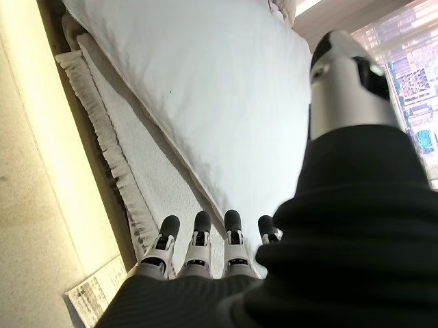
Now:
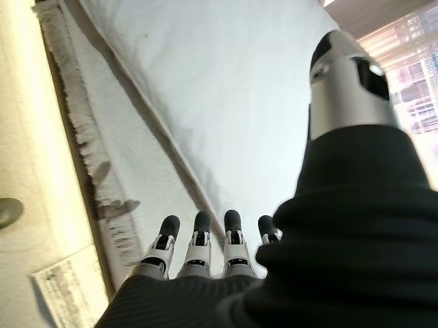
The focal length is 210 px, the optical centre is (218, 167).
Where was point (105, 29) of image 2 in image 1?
[134, 84]
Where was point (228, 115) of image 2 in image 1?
[235, 148]
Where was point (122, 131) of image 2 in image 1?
[149, 165]
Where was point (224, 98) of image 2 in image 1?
[231, 134]
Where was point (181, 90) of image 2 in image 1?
[199, 132]
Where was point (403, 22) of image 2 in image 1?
[362, 33]
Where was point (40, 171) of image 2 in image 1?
[62, 198]
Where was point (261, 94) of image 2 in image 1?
[257, 126]
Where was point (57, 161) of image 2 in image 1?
[76, 188]
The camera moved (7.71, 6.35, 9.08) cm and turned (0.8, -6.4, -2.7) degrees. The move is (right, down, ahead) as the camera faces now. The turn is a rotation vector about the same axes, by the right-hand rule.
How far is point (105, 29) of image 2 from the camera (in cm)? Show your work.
Match in image 1: (134, 84)
Lens distortion: small
Corrected for the turn = (134, 84) rotated by (-0.8, 6.4, 2.7) degrees = (164, 87)
Shift in x = 164 − 105 = 59 px
Pixels from centre = 164 − 218 = -54 px
Depth = (focal length × move right − pixels from centre × move ahead) ÷ shift = (210 × 7.71 − (-54) × 9.08) ÷ 59 = (1619.1 − (-490.32)) ÷ 59 = 2109.42 ÷ 59 = 35.8 cm
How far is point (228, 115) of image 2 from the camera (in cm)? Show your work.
Match in image 1: (235, 148)
Lens distortion: small
Corrected for the turn = (235, 148) rotated by (-0.8, 6.4, 2.7) degrees = (260, 152)
Shift in y = 152 − 115 = 37 px
Pixels from centre = 152 − 167 = -15 px
Depth = (focal length × move down − pixels from centre × move ahead) ÷ shift = (210 × 6.35 − (-15) × 9.08) ÷ 37 = (1333.5 − (-136.2)) ÷ 37 = 1469.7 ÷ 37 = 39.7 cm
